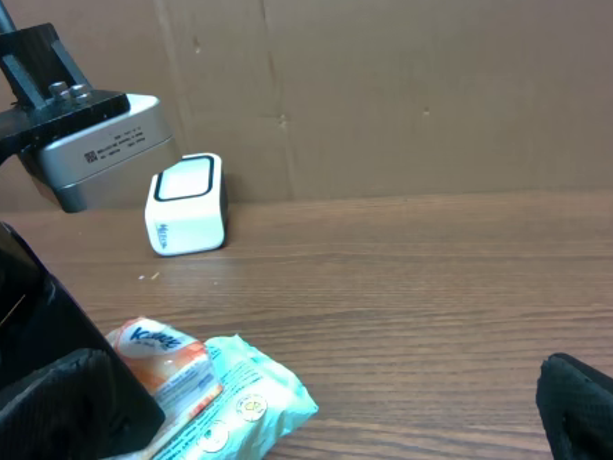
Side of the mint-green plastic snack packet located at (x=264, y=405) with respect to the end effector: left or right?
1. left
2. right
1
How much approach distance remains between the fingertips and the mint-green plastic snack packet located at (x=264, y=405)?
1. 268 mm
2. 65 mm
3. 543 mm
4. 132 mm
2
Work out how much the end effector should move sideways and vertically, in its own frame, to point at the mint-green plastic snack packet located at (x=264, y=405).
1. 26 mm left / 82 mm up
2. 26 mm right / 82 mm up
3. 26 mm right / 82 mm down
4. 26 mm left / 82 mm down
4
